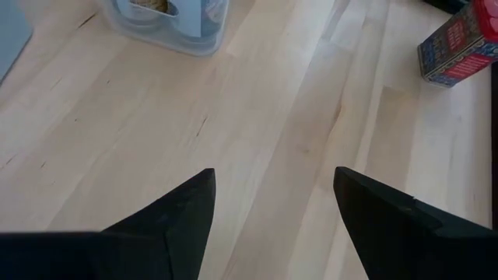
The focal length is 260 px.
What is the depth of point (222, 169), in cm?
23.9
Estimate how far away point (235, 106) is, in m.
0.266
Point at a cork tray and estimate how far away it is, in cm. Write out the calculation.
Location: (167, 27)
Opposite edges: (114, 28), (222, 28)
Size in the image = 222 - 114 = 108 px
Physical size ≈ 11.7 cm
Depth = focal length * physical size / size in the image = 260 * 11.7 / 108 = 28.2 cm
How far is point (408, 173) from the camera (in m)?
0.271
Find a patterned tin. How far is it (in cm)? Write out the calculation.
Location: (459, 47)
Opposite edges: (449, 19), (478, 71)
Size in the image = sqrt((478 - 449)^2 + (71 - 19)^2) = 60 px
Physical size ≈ 7.0 cm
Depth = focal length * physical size / size in the image = 260 * 7.0 / 60 = 30.3 cm
